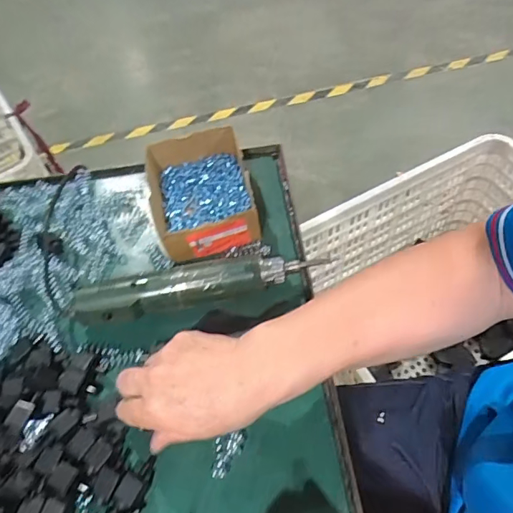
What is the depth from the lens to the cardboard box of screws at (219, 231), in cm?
50.9
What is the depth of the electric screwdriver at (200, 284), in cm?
44.9
